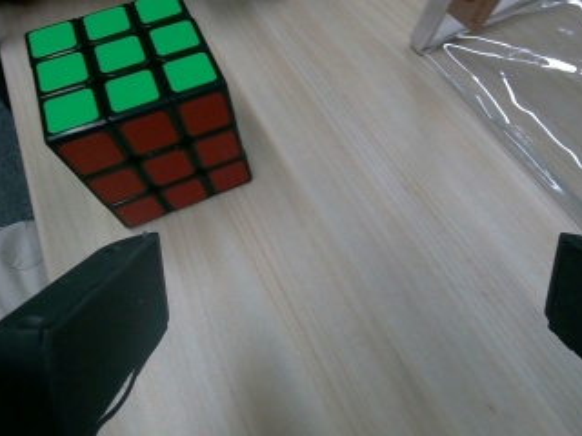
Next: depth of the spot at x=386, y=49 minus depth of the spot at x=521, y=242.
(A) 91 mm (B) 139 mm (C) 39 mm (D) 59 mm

D

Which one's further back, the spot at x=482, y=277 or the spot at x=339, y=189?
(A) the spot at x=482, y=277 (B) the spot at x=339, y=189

B

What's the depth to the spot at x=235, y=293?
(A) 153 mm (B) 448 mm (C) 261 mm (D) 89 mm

A

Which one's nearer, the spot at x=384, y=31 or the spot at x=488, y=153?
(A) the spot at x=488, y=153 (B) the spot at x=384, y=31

A

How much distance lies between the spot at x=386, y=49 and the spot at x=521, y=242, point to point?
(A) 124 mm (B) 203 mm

A

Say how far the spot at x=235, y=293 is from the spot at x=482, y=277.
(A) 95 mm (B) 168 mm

A

